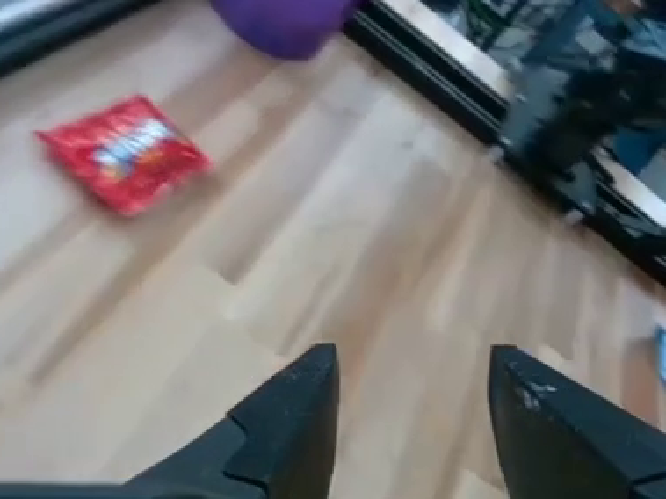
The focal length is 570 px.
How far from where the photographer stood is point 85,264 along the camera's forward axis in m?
0.311

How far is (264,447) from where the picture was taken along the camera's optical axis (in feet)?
0.214

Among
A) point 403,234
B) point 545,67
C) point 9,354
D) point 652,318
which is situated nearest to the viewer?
point 9,354

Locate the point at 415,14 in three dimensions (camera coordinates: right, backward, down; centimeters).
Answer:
(9.8, -67.5, -27.5)

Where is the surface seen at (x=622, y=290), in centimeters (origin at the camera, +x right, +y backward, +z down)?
(29.5, -56.0, 4.2)

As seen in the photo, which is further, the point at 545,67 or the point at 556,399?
the point at 545,67

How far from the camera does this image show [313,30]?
484mm

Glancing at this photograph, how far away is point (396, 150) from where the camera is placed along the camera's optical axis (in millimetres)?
510

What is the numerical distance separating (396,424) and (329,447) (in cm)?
26.4

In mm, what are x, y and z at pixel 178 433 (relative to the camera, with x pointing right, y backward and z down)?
(-76, -282, 91)

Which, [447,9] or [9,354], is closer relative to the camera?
[9,354]

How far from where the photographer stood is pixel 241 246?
0.367 meters

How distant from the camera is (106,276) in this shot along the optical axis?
31.2cm

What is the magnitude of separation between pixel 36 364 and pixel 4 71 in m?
0.188

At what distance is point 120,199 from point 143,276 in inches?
1.91

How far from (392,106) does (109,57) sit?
25.3 centimetres

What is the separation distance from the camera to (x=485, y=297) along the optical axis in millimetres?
452

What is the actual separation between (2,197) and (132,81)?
0.133m

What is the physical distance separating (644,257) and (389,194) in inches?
12.79

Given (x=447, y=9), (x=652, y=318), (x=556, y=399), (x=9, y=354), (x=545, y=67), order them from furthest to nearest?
(x=447, y=9) > (x=545, y=67) > (x=652, y=318) > (x=9, y=354) > (x=556, y=399)

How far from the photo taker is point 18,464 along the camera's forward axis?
0.244 meters

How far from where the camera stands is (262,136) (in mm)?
436

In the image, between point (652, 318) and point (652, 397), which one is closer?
point (652, 397)
